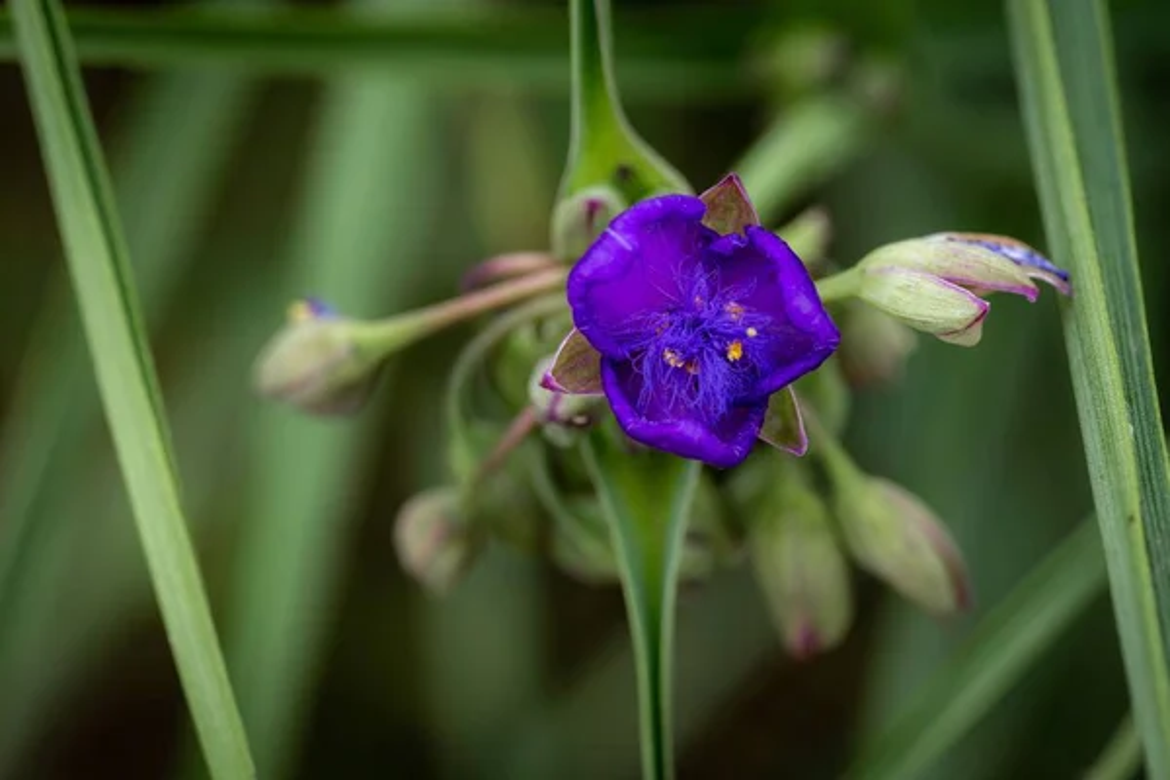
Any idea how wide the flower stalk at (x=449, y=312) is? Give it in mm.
2 mm
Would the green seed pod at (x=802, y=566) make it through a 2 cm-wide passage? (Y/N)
Y
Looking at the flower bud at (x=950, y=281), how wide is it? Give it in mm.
7 mm
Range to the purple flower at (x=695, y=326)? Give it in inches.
6.1 in
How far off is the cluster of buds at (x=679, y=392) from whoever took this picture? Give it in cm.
15.3 cm
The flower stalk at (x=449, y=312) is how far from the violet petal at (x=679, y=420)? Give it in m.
0.024 m
